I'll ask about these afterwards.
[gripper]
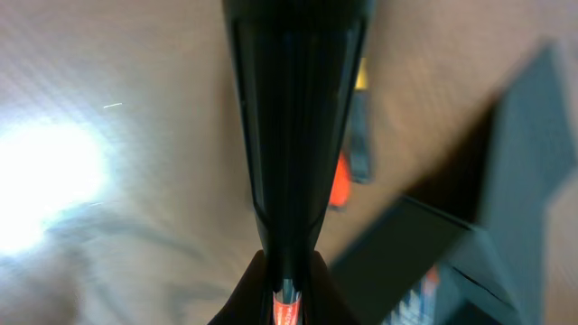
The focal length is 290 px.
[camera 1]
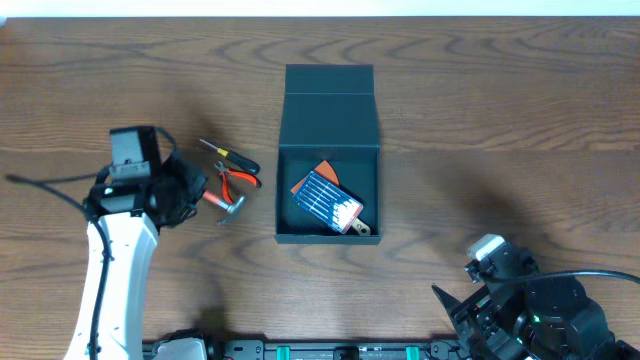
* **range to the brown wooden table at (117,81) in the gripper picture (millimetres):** 171
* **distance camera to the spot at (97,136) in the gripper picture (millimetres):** 175
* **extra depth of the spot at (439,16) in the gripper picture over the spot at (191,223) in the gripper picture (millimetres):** 36
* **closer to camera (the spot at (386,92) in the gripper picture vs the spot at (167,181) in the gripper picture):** spot at (167,181) in the gripper picture
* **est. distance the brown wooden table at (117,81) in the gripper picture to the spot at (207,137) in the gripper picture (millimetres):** 61
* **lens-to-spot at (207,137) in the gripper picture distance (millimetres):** 199
